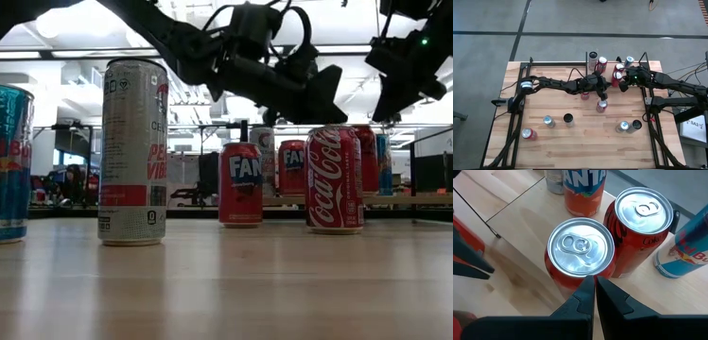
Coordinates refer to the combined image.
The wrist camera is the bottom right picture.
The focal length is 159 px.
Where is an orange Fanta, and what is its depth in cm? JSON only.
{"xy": [584, 189], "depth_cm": 22.2}
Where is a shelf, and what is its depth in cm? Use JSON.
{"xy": [526, 219], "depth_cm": 28.4}
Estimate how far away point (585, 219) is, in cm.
13.9
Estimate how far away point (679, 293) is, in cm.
24.0
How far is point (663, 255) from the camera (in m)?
0.226
